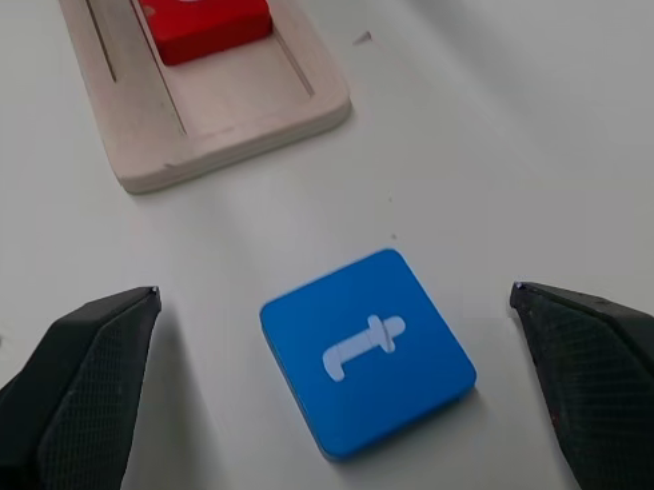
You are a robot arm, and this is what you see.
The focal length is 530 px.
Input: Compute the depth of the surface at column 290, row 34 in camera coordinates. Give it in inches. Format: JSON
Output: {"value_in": 5.9}
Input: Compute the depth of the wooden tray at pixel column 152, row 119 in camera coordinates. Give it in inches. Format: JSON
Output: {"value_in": 5.3}
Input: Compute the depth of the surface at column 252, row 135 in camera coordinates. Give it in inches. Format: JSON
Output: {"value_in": 5.4}
